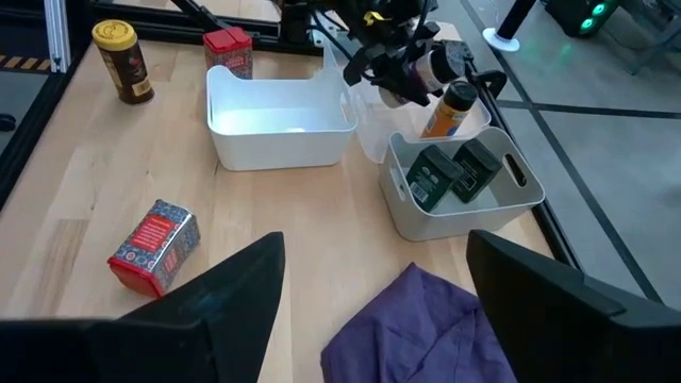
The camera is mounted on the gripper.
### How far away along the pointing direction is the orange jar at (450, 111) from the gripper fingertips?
414 millimetres

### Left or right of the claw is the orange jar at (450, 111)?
Right

